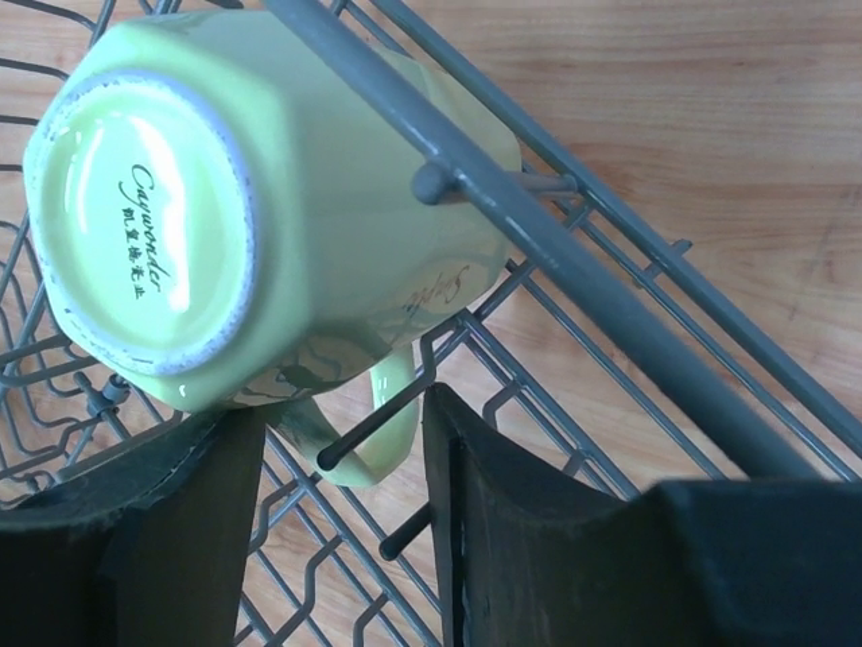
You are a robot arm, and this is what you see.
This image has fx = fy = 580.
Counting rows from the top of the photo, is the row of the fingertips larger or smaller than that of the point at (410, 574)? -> Smaller.
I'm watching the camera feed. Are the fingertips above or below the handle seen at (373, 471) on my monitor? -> Above.
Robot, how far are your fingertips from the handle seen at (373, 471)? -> About 25 mm.
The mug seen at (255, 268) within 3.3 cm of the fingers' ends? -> no
